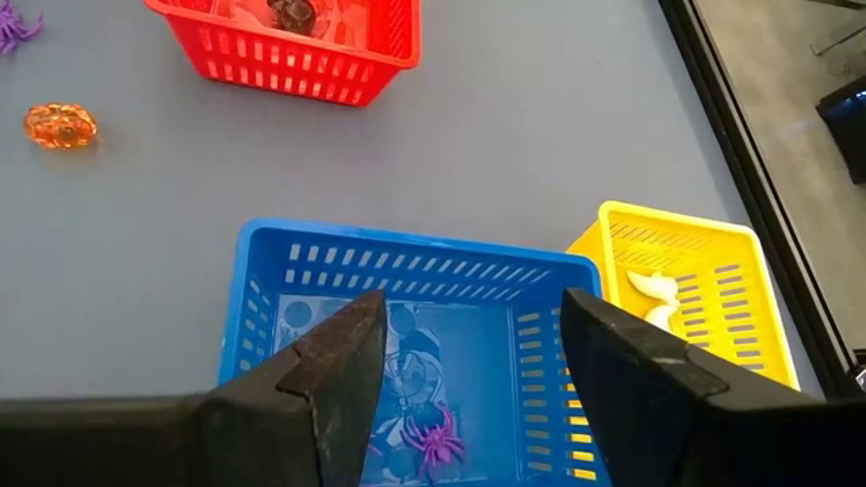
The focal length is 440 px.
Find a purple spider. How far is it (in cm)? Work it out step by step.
Position in the image: (437, 444)
Edge pixels: (415, 449), (455, 432)
Span in pixels = √((455 − 415)² + (449 − 432)²) = 43 px
Actual span ≈ 2.0 cm
Depth = focal length × actual span ÷ span in pixels = 440 × 2.0 ÷ 43 = 20.5 cm
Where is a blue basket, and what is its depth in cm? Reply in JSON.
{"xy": [476, 372], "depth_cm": 22.3}
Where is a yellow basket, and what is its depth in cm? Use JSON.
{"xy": [644, 241], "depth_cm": 24.9}
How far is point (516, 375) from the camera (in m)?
0.228
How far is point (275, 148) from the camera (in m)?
0.225
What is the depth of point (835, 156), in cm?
206.9
